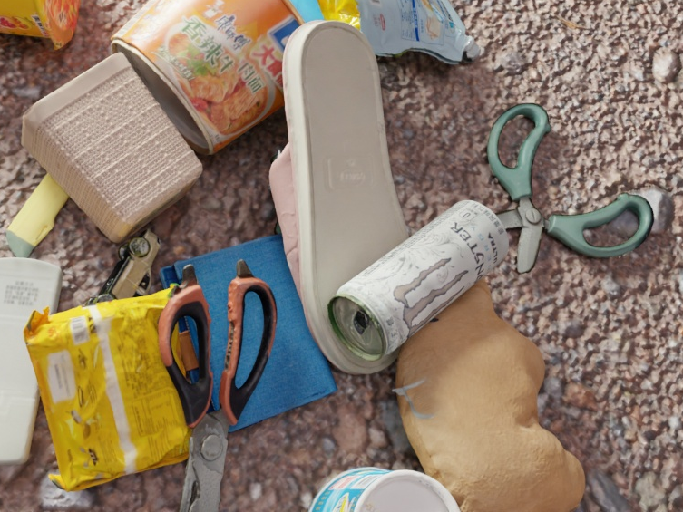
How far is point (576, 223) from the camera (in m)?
0.73
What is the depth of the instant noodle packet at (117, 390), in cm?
58.5
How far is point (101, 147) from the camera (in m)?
0.60
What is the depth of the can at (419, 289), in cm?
61.7
